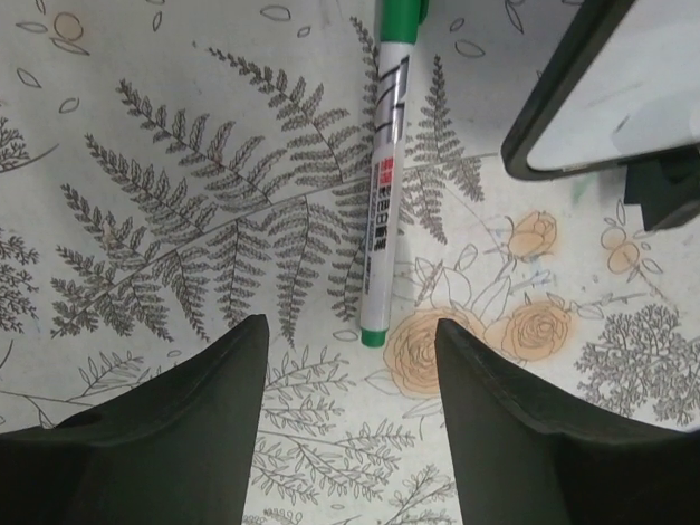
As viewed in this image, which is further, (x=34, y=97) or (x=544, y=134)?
(x=34, y=97)

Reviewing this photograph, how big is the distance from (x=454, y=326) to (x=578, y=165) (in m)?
0.056

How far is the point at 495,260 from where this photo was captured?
174 millimetres

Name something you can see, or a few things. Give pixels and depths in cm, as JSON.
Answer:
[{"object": "marker", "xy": [384, 161], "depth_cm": 15.1}]

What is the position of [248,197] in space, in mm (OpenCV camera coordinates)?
(-33, -21, 158)

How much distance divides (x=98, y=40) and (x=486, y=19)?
11.4 centimetres

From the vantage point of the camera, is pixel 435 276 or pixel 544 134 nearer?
pixel 544 134

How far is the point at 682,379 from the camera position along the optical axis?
0.662 ft

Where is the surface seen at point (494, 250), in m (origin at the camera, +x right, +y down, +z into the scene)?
(0.052, -0.004, 0.172)

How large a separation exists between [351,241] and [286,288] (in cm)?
2.8

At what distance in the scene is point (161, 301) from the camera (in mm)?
167

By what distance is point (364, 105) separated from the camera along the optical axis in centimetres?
15.1

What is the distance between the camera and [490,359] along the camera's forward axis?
0.106m

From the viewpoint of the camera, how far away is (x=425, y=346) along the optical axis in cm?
18.4

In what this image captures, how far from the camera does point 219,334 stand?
0.570 feet

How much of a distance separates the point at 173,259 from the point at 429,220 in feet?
0.289

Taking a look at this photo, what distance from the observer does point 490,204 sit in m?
0.166
